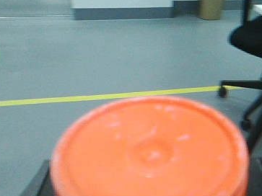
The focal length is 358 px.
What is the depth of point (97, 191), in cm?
7.5
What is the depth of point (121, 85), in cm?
251.3
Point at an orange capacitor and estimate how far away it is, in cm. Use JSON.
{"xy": [151, 169], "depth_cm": 7.9}
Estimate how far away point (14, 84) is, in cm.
239.7
